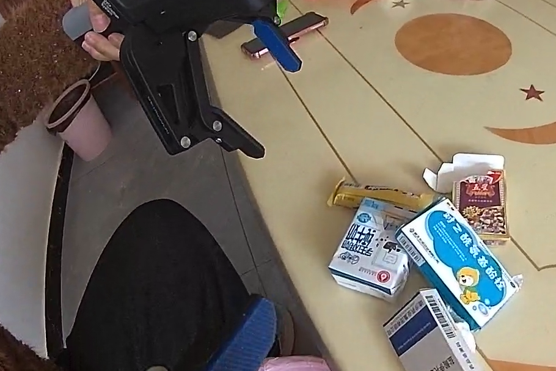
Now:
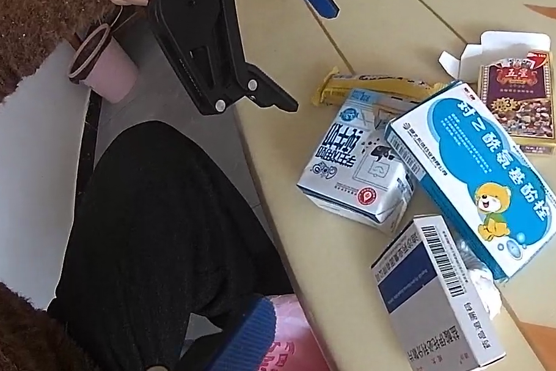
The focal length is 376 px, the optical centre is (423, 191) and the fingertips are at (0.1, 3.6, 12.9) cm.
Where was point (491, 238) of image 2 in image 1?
[468, 302]
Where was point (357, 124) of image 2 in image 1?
[371, 225]
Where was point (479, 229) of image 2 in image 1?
[461, 297]
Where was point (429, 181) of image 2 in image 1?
[427, 266]
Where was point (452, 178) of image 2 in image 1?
[442, 264]
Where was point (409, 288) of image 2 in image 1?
[415, 336]
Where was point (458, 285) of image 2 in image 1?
[451, 331]
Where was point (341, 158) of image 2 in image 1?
[361, 249]
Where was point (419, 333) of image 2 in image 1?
[424, 366]
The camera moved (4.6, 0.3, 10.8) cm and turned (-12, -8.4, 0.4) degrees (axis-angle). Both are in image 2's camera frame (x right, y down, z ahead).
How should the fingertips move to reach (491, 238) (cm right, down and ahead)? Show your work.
Same point in image 1: (468, 302)
Lens distortion: small
Corrected for the turn = (468, 302) rotated by (12, 8.4, -0.4) degrees = (523, 222)
Parallax in x = 523 - 491 = 32 px
Pixels from centre = 523 - 423 = 100 px
Depth = (focal length * move right - pixels from centre * move ahead) / parallax = (376 * 4.6 - 100 * 10.8) / 32 = (1729.6 - 1080) / 32 = 649.6 / 32 = 20.3 cm
Right of the camera = (x - centre x) * depth / focal length = (491 - 423) * 20.3 / 376 = 3.7 cm
Down from the camera = (y - centre y) * depth / focal length = (238 - 191) * 20.3 / 376 = 2.5 cm
From the fingertips = (right, down, depth) - fingertips = (3.7, 2.5, 20.3) - (0.1, 3.6, 12.9) = (3.6, -1.1, 7.4) cm
Between the fingers? no
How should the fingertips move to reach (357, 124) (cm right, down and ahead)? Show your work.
Same point in image 1: (371, 225)
Lens distortion: small
Corrected for the turn = (371, 225) rotated by (12, 8.4, -0.4) degrees = (427, 146)
Parallax in x = 427 - 357 = 70 px
Pixels from centre = 427 - 423 = 4 px
Depth = (focal length * move right - pixels from centre * move ahead) / parallax = (376 * 4.6 - 4 * 10.8) / 70 = (1729.6 - 43.2) / 70 = 1686.4 / 70 = 24.1 cm
Right of the camera = (x - centre x) * depth / focal length = (357 - 423) * 24.1 / 376 = -4.2 cm
Down from the camera = (y - centre y) * depth / focal length = (124 - 191) * 24.1 / 376 = -4.3 cm
From the fingertips = (right, down, depth) - fingertips = (-4.2, -4.3, 24.1) - (0.1, 3.6, 12.9) = (-4.3, -7.9, 11.2) cm
Between the fingers? no
